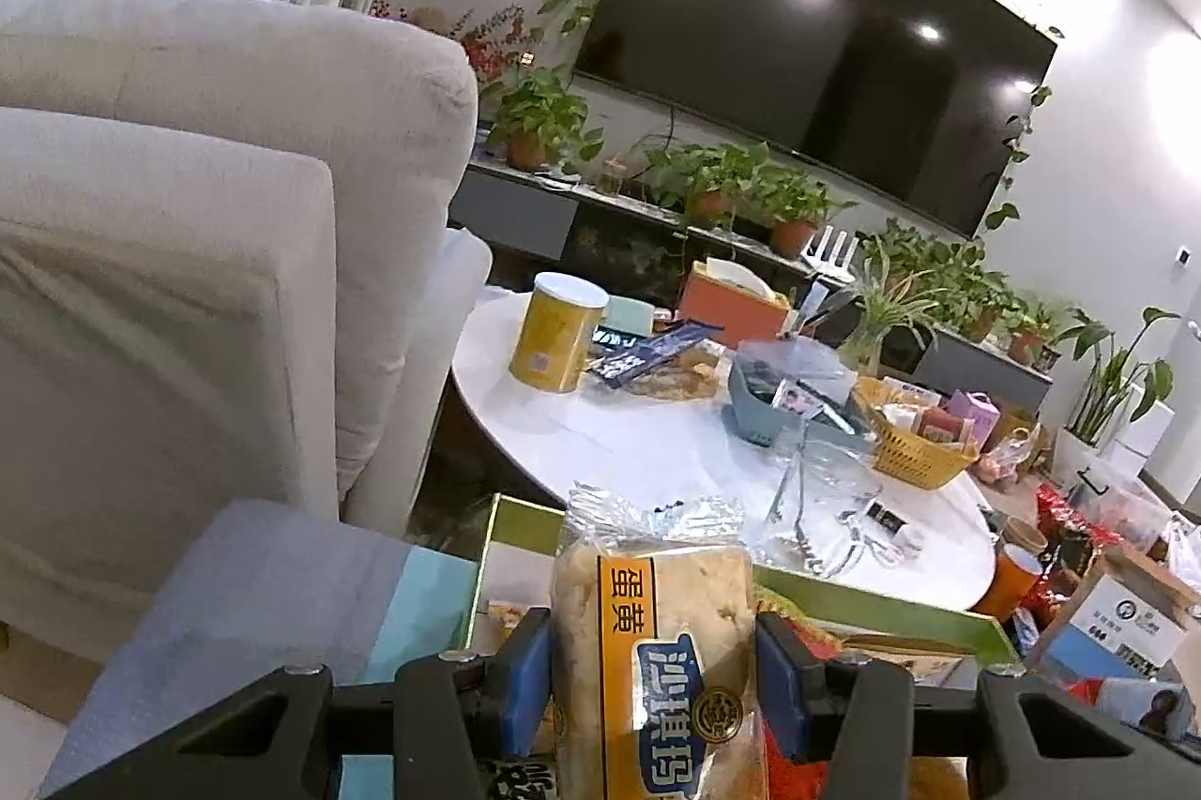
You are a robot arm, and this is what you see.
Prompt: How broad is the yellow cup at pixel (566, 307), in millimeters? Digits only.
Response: 78

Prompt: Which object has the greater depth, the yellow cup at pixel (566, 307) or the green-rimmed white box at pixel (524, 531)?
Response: yellow cup

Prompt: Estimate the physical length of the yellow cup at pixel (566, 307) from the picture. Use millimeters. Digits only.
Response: 133

